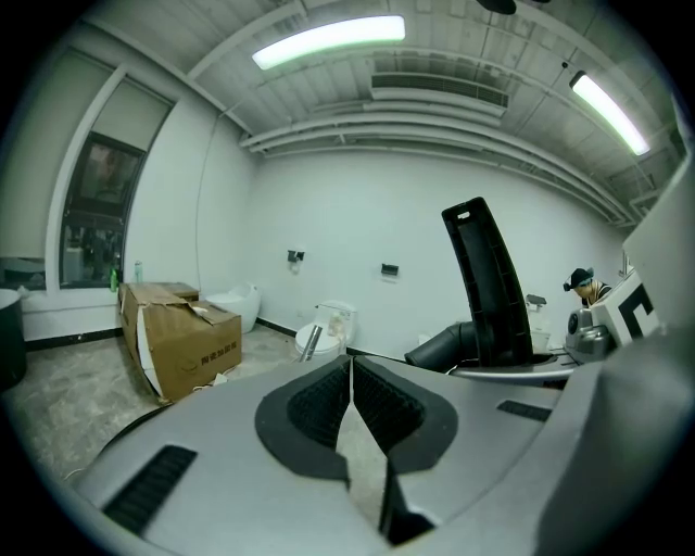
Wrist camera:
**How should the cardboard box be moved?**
Support it from underneath with a wide, steady hold, since it looks worn and its top flaps are loose.

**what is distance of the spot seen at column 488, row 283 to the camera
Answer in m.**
~0.12m

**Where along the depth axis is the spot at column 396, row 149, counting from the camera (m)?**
~1.61m

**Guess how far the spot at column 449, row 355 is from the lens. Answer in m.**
~0.13m

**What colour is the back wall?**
White

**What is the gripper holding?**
The gripper doesn't appear to be holding anything.

